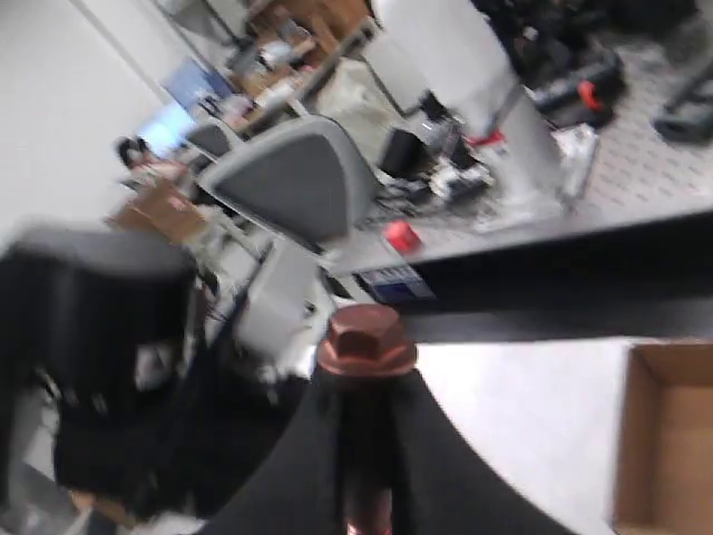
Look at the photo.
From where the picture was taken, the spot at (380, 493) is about 11 cm away.
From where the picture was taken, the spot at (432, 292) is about 82 cm away.
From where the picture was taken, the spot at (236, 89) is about 392 cm away.
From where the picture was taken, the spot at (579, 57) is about 85 cm away.
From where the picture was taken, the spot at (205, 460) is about 25 cm away.
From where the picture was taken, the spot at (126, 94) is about 400 cm away.
